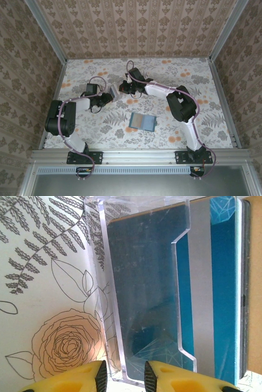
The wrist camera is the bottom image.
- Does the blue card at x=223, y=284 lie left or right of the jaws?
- right
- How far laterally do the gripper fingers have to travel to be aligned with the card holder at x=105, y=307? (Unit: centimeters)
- 1.2cm to the left
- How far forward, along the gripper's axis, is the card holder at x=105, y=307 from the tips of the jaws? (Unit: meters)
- ~0.022m
